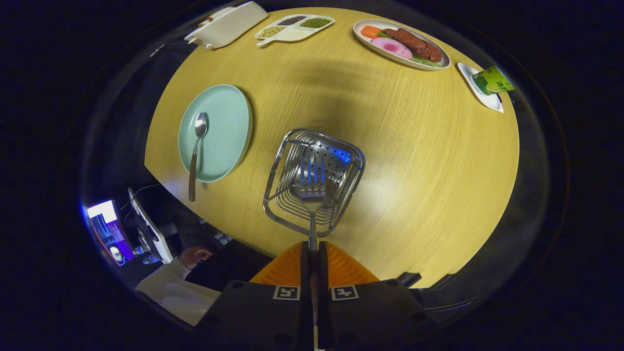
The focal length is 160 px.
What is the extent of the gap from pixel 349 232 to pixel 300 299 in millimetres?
208

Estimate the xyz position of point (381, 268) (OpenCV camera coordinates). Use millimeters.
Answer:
(133, 201, 259)

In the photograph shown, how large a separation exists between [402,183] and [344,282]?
0.632 feet

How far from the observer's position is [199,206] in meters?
0.310

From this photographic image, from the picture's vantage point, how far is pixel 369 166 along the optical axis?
0.220 m

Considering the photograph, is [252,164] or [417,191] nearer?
[417,191]

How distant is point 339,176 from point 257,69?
0.901ft

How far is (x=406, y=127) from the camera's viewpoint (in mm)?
196

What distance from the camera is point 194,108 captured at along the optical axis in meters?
0.223

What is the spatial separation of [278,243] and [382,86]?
371 mm

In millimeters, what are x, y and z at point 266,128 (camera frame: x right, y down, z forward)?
(-79, -98, 235)

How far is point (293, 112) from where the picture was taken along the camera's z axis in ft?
0.728

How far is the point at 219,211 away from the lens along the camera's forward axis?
297mm

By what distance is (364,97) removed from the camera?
199 mm

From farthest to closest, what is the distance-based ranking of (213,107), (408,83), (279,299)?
(213,107)
(408,83)
(279,299)

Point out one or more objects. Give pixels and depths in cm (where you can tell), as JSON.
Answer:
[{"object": "small white plate", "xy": [492, 102]}, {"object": "spoon", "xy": [196, 153], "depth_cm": 25.4}, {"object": "oval platter", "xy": [401, 42]}, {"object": "round wooden table", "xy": [415, 161], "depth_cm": 20.4}, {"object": "white divided tray", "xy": [294, 28]}, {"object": "wire cutlery holder", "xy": [335, 170]}]

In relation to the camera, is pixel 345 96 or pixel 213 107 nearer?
pixel 345 96

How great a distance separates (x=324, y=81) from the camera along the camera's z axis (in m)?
0.203
